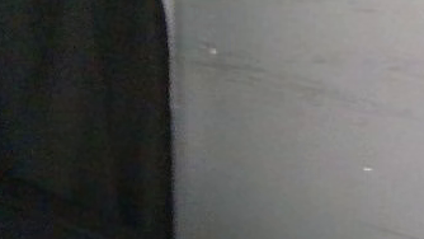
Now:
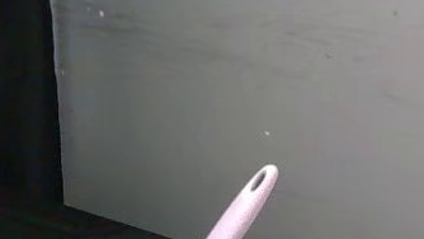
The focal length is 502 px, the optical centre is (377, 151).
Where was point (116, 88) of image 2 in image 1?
[224, 122]
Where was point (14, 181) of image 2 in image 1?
[134, 208]
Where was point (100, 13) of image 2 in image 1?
[213, 51]
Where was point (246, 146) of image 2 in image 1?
[347, 182]
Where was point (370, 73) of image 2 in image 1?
out of view
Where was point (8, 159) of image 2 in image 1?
[129, 187]
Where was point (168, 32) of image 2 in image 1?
[274, 68]
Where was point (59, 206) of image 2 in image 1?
out of view
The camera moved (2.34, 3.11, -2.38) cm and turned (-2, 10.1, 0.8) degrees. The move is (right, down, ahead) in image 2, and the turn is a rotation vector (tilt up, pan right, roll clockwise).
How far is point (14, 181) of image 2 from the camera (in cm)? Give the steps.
In image 1: (134, 208)
Lens distortion: too large to triangulate
Depth ≈ 87.1 cm
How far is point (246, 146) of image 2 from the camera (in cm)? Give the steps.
In image 1: (347, 182)
Lens distortion: small
Without the rotation = (347, 182) rotated by (2, -10.1, -0.8) degrees = (257, 166)
Disparity in y = 166 − 146 = 20 px
Pixels from centre = 166 − 151 = 15 px
Depth = (focal length × move down − pixels from centre × move ahead) ÷ disparity = (502 × 3.11 − 15 × (-2.38)) ÷ 20 = (1561.22 − (-35.7)) ÷ 20 = 1596.92 ÷ 20 = 79.8 cm
